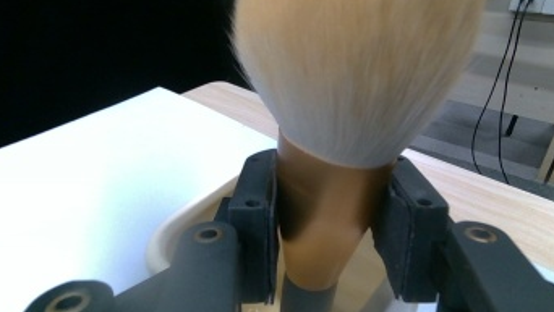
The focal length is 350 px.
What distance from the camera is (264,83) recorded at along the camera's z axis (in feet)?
0.238

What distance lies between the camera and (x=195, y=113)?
1.446ft

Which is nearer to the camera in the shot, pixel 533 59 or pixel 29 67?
pixel 29 67

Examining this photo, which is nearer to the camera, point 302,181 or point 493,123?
point 302,181

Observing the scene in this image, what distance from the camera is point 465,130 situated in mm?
1553

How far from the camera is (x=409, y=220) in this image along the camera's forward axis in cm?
7.3

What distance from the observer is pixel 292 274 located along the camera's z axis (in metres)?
0.107

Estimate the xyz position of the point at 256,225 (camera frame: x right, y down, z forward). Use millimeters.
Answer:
(-4, 15, 74)

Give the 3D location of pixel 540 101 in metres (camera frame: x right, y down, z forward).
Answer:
(0.873, -0.183, 1.118)

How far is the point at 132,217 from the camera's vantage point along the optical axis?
295 mm

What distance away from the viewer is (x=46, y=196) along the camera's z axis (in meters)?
0.329

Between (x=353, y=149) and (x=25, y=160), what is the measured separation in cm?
42.0

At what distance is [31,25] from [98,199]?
84.9 centimetres

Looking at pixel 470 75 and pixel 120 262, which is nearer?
pixel 120 262

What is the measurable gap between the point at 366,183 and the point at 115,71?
1154 mm

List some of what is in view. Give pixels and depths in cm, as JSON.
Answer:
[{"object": "makeup brush", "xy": [332, 109], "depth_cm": 6.7}]

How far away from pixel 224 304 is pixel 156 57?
47.21 inches

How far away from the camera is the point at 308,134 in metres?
0.074
